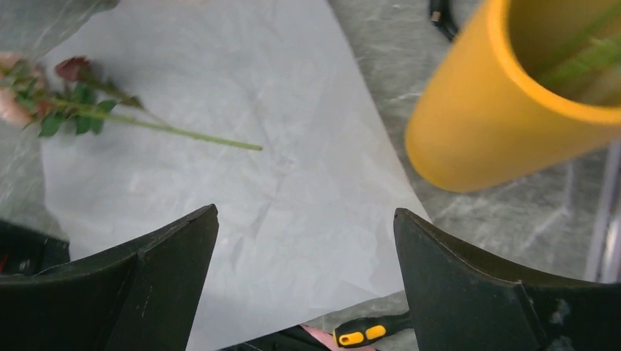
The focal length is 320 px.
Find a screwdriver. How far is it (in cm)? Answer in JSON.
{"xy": [363, 330], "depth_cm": 36.6}
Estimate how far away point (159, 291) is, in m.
0.10
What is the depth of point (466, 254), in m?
0.09
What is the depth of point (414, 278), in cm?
11.6
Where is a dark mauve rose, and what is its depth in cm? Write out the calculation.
Pixel: (69, 67)
Opposite edges: (59, 76), (89, 61)
Apparent span = sqrt((89 - 59)^2 + (76 - 61)^2) = 34 px
True span ≈ 5.0 cm
Depth = focal length * true span / apparent span = 320 * 5.0 / 34 = 47.1 cm
